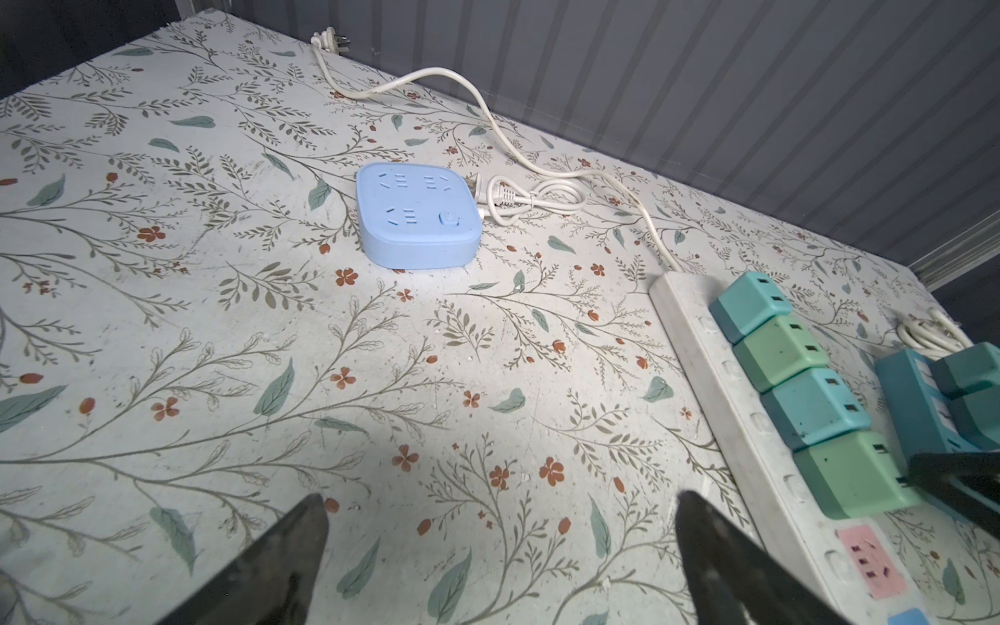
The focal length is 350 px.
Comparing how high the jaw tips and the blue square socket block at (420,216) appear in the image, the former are lower.
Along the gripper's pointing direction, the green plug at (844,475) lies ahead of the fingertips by 9 cm.
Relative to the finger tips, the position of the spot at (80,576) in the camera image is lower.
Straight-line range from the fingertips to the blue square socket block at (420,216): 23 cm.
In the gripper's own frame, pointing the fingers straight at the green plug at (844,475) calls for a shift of 22 cm right and 10 cm down.
